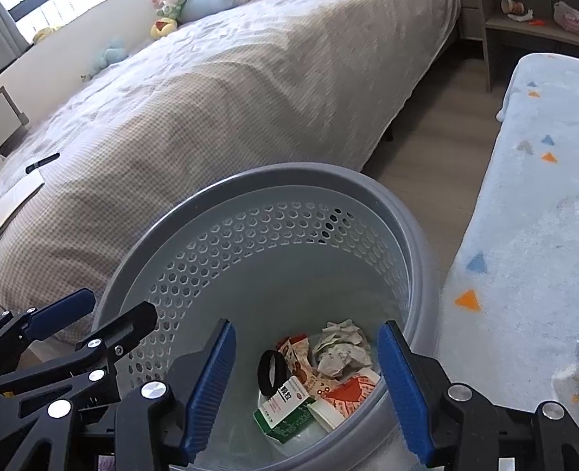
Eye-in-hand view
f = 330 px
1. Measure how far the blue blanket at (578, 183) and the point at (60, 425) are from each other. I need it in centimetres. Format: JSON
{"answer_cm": 34.2}
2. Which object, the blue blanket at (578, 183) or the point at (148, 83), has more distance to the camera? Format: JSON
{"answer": "point at (148, 83)"}
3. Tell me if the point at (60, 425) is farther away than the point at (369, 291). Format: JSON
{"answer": false}
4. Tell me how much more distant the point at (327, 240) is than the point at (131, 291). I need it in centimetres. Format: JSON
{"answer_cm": 4.3}
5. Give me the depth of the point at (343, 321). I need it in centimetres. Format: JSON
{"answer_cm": 41.1}
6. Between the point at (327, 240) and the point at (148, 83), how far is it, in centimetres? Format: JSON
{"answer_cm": 45.7}
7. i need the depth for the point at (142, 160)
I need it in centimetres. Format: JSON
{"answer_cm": 43.5}
